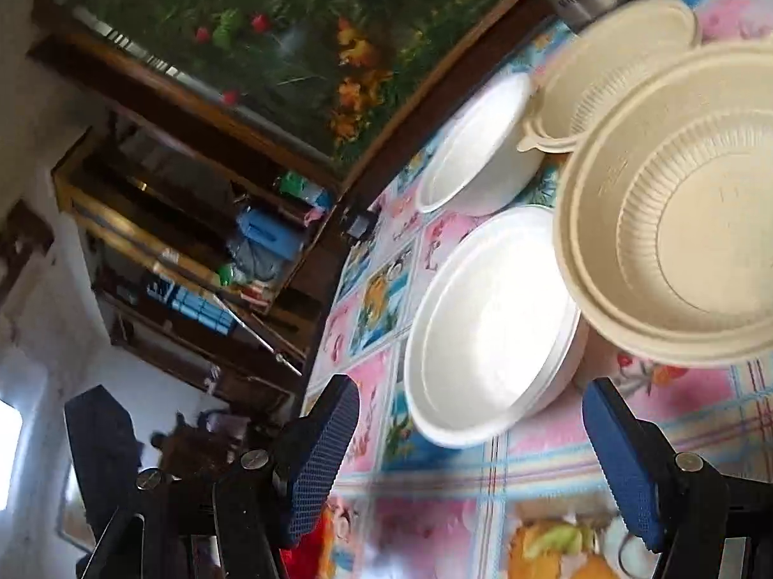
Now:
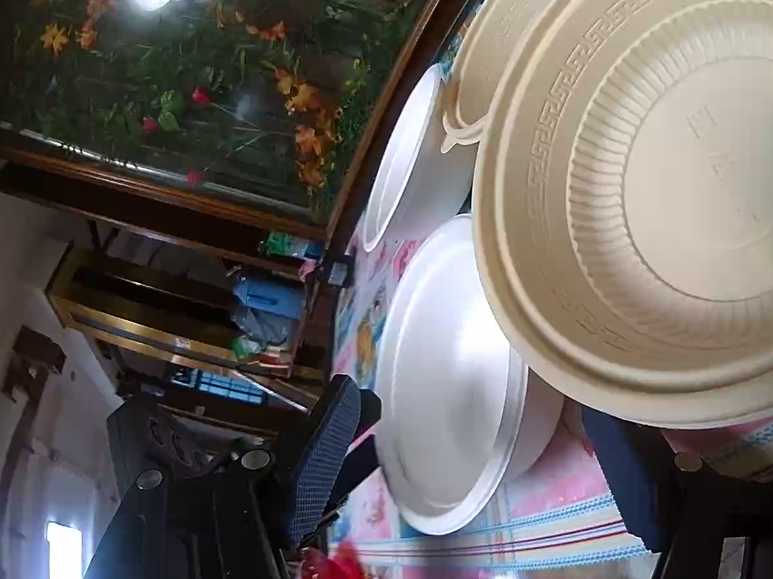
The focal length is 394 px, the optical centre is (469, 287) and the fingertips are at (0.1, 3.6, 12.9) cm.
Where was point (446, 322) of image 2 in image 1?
[484, 290]
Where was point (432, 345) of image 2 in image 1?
[468, 306]
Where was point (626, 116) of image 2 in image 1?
[676, 170]
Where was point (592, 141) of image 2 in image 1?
[647, 180]
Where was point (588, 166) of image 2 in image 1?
[639, 197]
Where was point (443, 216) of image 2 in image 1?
[498, 201]
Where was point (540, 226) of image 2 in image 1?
[600, 230]
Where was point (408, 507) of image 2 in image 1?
[427, 421]
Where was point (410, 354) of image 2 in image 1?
[446, 310]
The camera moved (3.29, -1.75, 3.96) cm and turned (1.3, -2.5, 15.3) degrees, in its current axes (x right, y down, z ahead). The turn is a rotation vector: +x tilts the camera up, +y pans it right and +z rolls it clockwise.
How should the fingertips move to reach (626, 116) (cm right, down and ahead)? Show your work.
In image 1: (676, 170)
Lens distortion: too large to triangulate
Depth by eye ≈ 12.4 cm
Right of the camera ≈ 5.6 cm
Down from the camera ≈ -6.2 cm
From the fingertips = (right, down, depth) - fingertips = (5.6, -6.2, 12.4) - (0.1, 3.6, 12.9) = (5.5, -9.8, -0.5) cm
Between the fingers? no
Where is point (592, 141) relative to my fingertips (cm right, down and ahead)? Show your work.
In image 1: (647, 180)
Lens distortion: too large to triangulate
Depth by eye ≈ 12.7 cm
Right of the camera ≈ 4.3 cm
Down from the camera ≈ -5.2 cm
From the fingertips = (right, down, depth) - fingertips = (4.3, -5.2, 12.7) - (0.1, 3.6, 12.9) = (4.2, -8.8, -0.2) cm
Between the fingers? no
